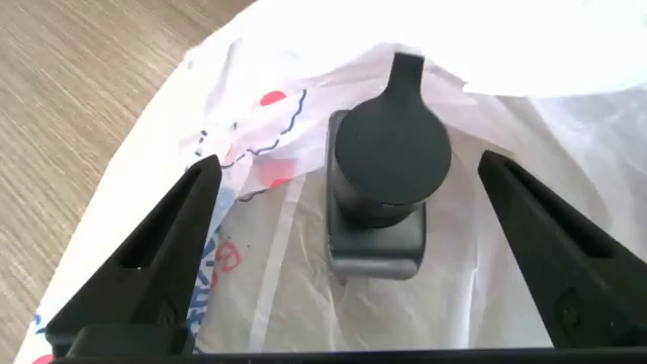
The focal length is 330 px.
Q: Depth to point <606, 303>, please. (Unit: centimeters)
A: 6 cm.
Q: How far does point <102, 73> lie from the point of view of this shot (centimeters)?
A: 24 cm.
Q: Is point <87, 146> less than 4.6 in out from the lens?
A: No.
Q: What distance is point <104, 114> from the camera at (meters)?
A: 0.23 m.
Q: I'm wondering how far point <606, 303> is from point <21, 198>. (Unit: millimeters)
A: 292 mm.
